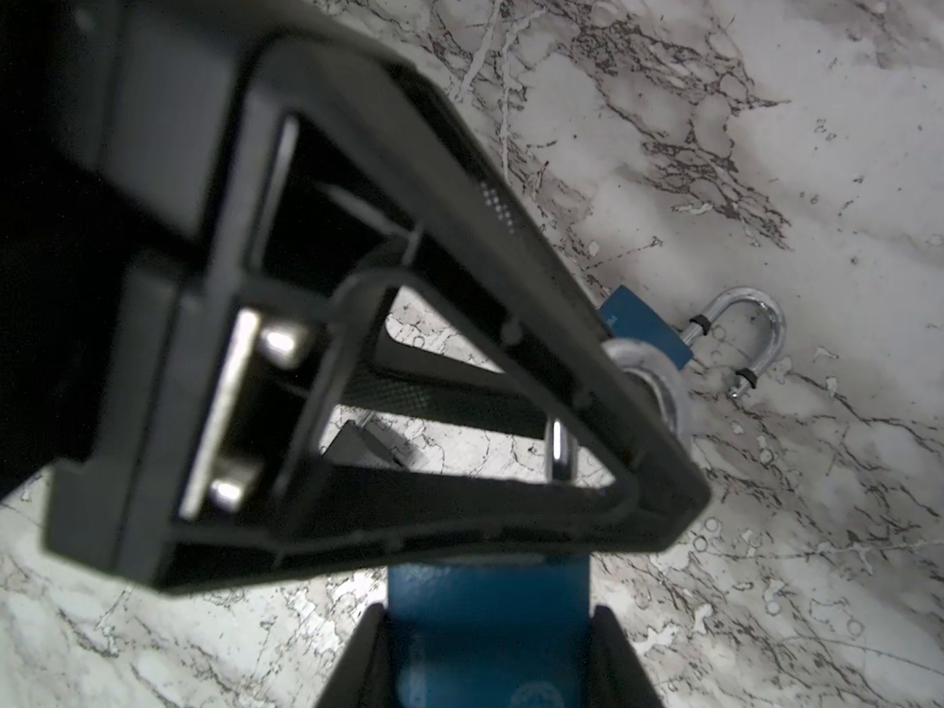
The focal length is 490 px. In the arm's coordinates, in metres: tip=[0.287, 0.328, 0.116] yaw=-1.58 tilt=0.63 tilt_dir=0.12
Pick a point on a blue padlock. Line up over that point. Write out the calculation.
Blue padlock: pixel (485, 685)
Where the gripper would land: (493, 635)
Offset right in the picture ≈ -0.001 m
Offset up in the picture ≈ -0.004 m
Picture right, in the arm's axes = (cos(yaw), sin(yaw)) = (cos(-1.58), sin(-1.58)) = (-0.009, -1.000)
Picture up, in the arm's axes = (-sin(yaw), cos(yaw)) = (1.000, -0.009)
Move = offset right × picture right + offset up × picture up = -0.001 × (-0.009, -1.000) + (-0.004) × (1.000, -0.009) = (-0.004, 0.001) m
New position = tip + move = (0.287, 0.328) + (-0.004, 0.001) = (0.283, 0.329) m
Length of the move = √((-0.004)² + 0.001²) = 0.004 m
Lined up before moving (within 0.02 m)? 0.004 < 0.02, so yes
